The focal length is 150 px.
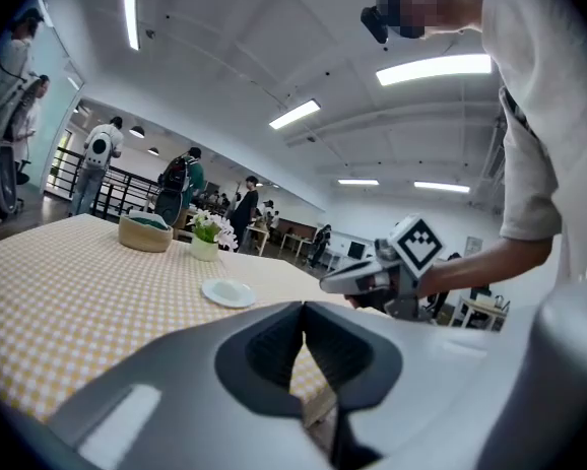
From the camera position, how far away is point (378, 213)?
457.2cm

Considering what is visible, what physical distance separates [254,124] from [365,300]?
443.1 cm

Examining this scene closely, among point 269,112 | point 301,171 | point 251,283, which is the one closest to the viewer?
point 251,283

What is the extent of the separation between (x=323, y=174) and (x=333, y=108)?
246.6cm

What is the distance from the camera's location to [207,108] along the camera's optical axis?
2570 millimetres

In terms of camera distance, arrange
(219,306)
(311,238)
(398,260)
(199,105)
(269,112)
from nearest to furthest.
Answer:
(398,260), (219,306), (199,105), (269,112), (311,238)

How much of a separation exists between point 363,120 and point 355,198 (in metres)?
3.004

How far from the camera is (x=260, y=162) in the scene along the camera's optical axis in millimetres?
3805

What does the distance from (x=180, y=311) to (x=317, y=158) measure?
4.993 m

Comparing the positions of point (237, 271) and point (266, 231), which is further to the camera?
point (266, 231)

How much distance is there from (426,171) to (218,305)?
463.1 centimetres

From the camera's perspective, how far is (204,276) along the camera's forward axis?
0.444m

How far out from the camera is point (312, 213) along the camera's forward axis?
18.449 ft

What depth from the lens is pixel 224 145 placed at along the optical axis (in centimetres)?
312.3

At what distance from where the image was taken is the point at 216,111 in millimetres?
2710

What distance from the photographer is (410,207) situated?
3933 millimetres

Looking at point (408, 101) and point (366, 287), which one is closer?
point (366, 287)

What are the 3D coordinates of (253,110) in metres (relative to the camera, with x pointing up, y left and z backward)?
(3.121, 1.038, -3.118)

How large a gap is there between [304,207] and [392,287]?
5.605m

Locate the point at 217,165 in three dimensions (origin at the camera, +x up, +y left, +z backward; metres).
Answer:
(2.395, 2.675, -4.795)

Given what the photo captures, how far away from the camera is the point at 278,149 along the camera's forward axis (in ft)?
13.109

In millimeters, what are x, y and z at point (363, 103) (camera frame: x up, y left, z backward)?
(2412, -1263, -2091)

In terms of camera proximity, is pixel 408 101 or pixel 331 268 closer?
pixel 408 101
